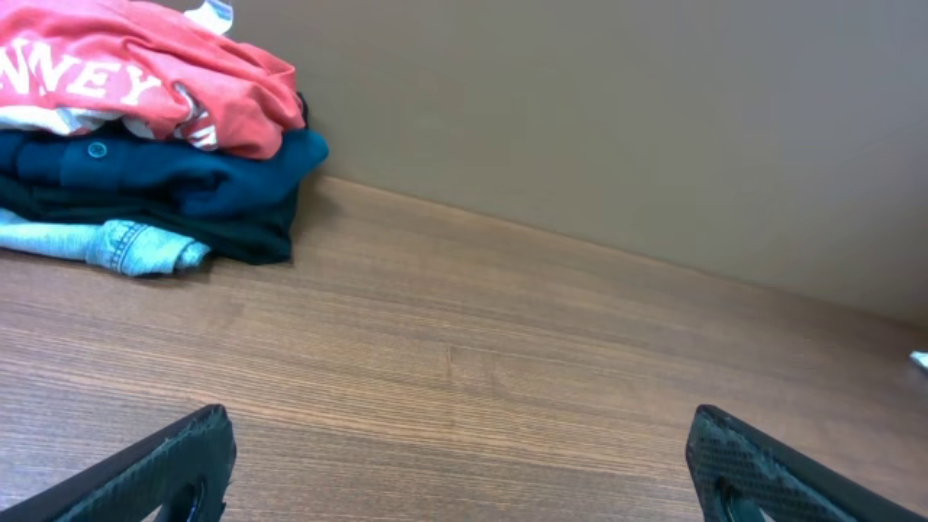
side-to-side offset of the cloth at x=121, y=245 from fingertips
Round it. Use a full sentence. Taken left-right from the claw, the cloth at x=121, y=245 is located 25 centimeters left.
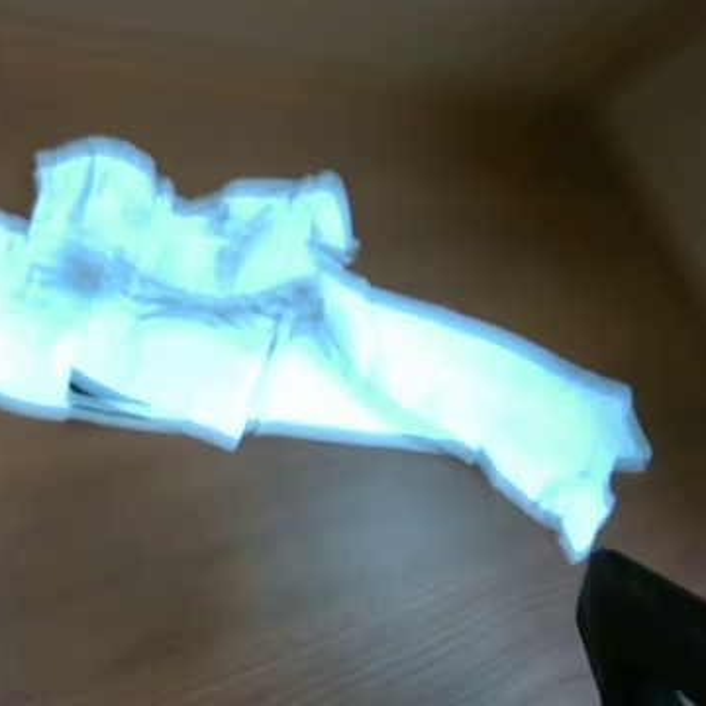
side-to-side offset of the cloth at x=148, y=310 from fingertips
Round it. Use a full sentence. Taken left-right from the claw, the cloth at x=148, y=310 is located 9 centimeters left.
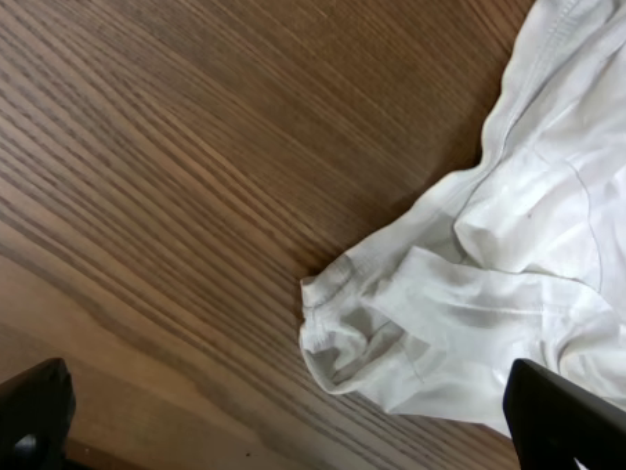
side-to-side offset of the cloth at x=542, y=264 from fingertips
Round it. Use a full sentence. Taken left-right from the claw, the cloth at x=542, y=264 is located 13 centimeters right.
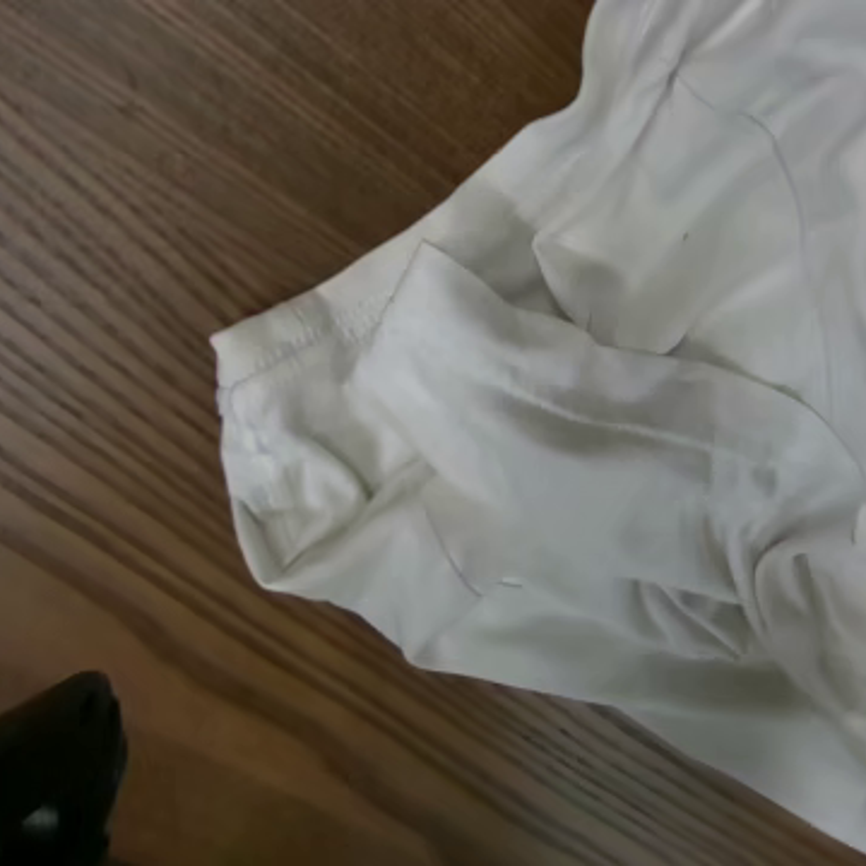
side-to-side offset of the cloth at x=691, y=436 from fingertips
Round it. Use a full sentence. Taken left-right from the claw, the cloth at x=691, y=436 is located 6 centimeters right.
